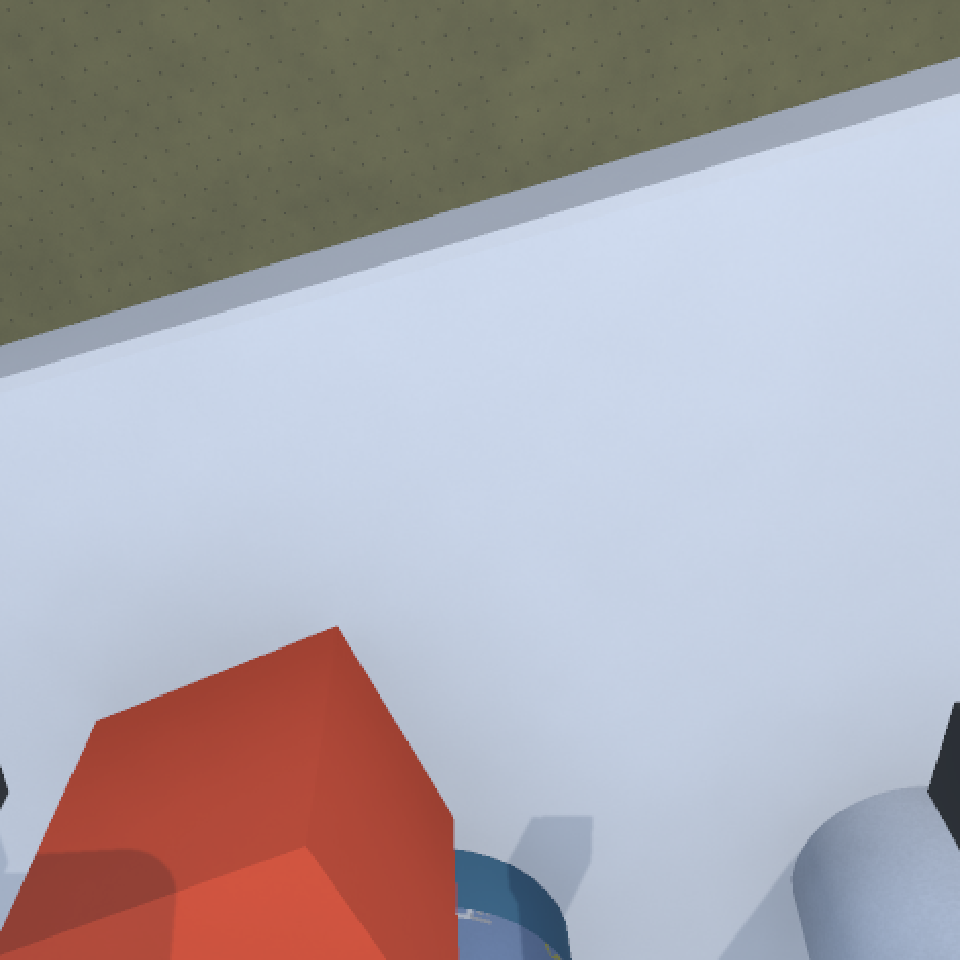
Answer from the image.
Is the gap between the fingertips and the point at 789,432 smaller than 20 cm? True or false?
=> true
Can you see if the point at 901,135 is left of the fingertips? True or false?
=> false
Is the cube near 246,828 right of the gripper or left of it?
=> Easy: left.
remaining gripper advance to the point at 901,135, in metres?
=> 0.08 m from the fingertips.
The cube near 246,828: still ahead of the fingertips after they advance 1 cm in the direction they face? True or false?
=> true
